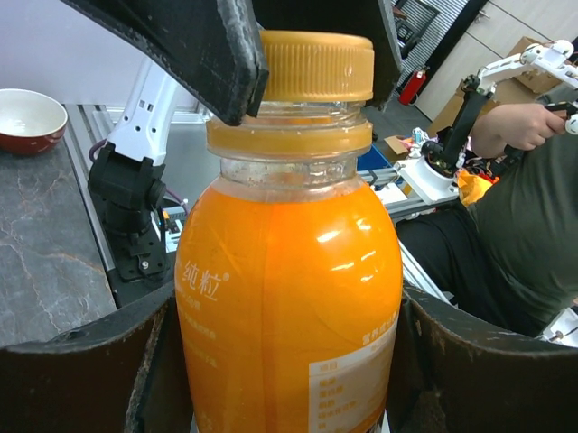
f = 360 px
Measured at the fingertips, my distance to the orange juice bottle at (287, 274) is 7.7 centimeters.
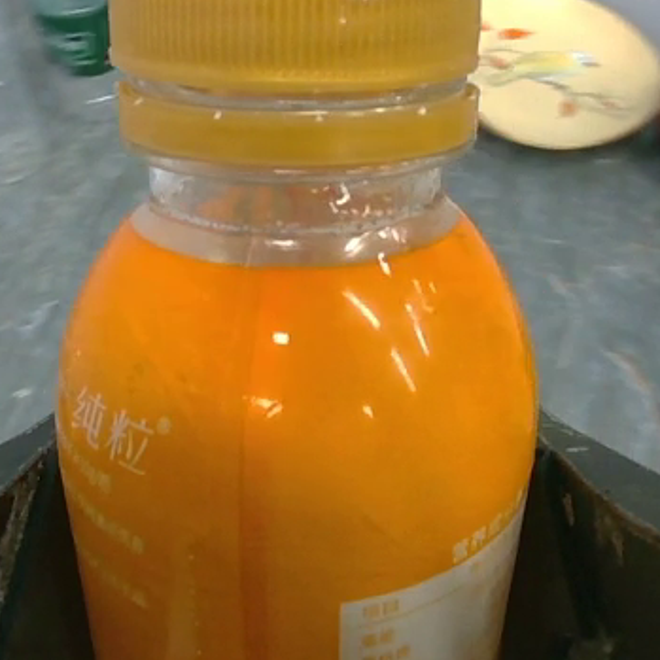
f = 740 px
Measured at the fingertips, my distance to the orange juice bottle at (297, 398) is 7.9 centimeters.
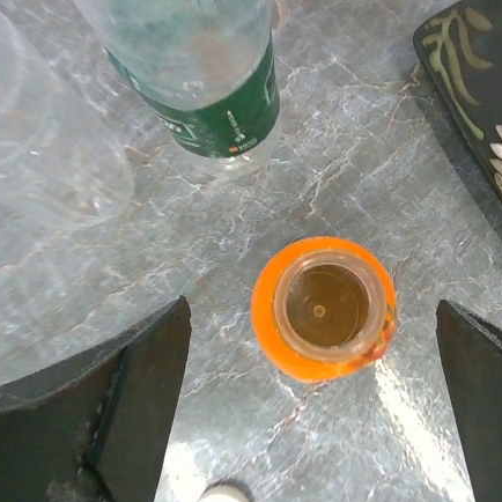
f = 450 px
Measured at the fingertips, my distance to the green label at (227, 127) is 8.9 centimeters.
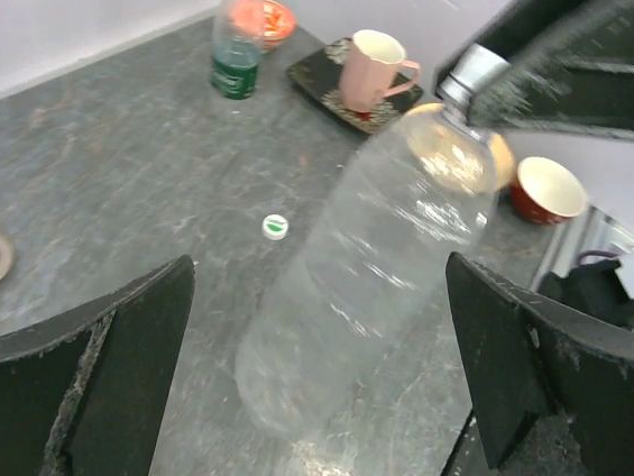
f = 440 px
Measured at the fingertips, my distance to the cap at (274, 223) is 41.6 centimeters.
